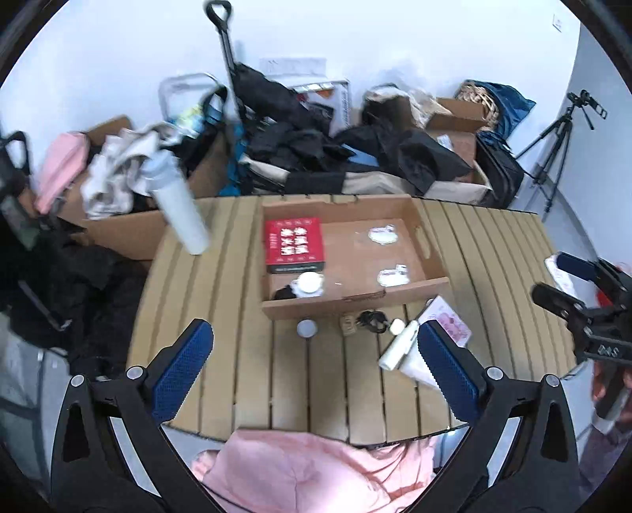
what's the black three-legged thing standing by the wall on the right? It's a black tripod.
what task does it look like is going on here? Possibly sorting small items into a box
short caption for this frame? Gripper view of a cluttered slatted table
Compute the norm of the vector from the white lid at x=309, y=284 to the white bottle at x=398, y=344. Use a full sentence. The distance separating the white lid at x=309, y=284 and the white bottle at x=398, y=344 is roughly 7.2 inches.
